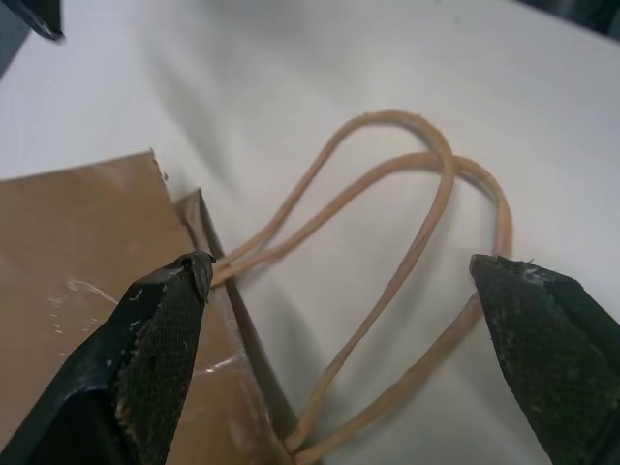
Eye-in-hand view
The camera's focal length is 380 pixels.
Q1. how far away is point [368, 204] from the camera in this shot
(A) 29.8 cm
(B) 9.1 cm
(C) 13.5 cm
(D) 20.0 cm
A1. (C)

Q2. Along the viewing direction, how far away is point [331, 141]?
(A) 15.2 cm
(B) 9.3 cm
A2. (A)

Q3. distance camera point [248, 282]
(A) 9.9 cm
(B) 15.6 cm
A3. (B)

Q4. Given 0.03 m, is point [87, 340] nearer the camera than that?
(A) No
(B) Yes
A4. (A)

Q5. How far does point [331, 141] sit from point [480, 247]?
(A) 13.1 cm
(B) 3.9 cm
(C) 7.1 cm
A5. (C)

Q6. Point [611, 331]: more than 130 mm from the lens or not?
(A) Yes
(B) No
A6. (B)

